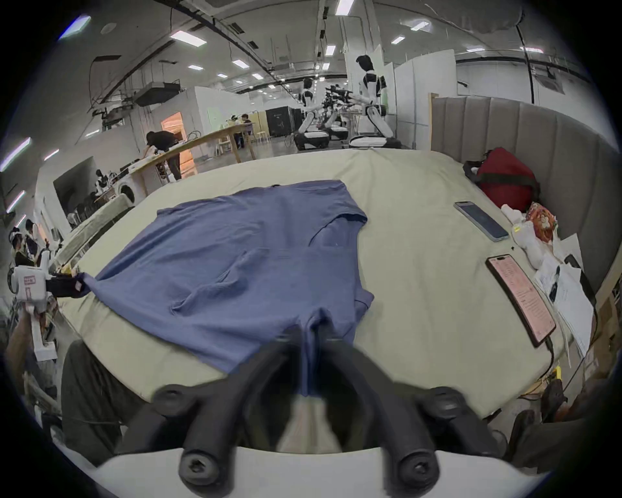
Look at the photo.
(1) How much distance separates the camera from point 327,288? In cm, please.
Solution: 19.4 centimetres.
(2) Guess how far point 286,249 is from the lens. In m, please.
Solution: 0.257 metres.
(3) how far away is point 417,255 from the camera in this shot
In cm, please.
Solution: 24.0 centimetres.
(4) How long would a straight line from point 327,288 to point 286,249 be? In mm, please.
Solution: 91 millimetres.
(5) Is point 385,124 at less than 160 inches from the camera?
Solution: Yes.
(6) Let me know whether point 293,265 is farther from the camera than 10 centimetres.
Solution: Yes.
